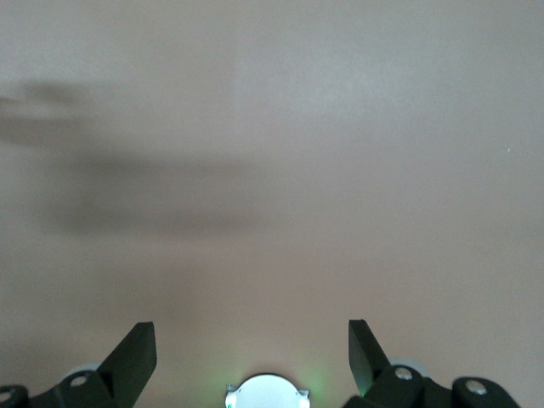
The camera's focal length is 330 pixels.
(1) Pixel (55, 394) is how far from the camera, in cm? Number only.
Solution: 9.9
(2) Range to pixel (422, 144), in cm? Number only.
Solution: 58.9
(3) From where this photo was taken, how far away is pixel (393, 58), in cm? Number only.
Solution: 55.2
